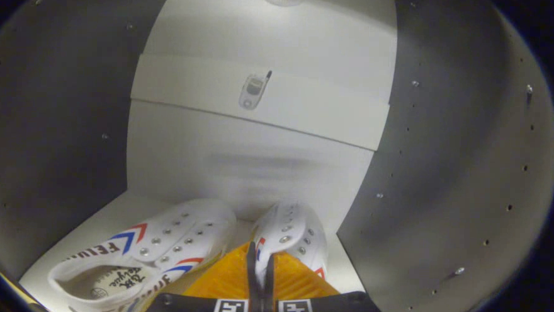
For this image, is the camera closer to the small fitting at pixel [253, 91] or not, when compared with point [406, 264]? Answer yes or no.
No

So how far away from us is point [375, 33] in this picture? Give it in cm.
21.4

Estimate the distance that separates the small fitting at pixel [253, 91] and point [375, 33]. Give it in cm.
20.1

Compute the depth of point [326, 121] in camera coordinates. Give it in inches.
9.7

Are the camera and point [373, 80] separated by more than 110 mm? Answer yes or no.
Yes

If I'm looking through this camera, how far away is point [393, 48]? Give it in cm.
22.0

